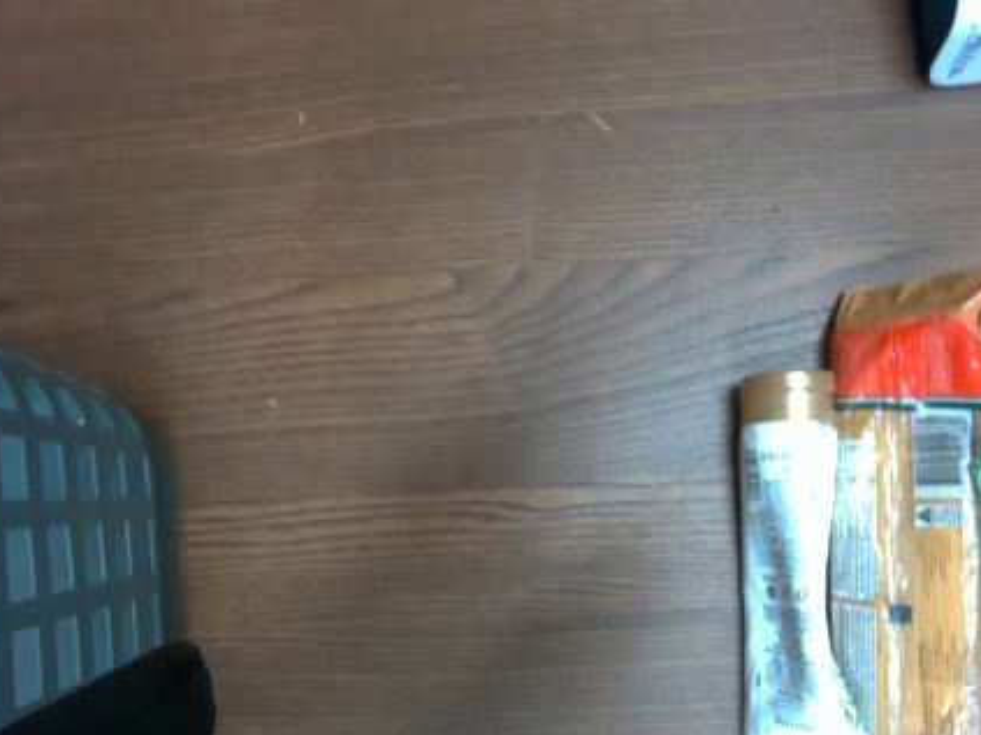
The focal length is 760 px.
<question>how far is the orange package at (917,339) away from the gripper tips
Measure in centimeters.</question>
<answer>32.4 cm</answer>
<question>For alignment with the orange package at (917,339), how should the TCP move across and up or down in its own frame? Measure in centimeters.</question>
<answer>15.6 cm to the right, 5.5 cm down</answer>
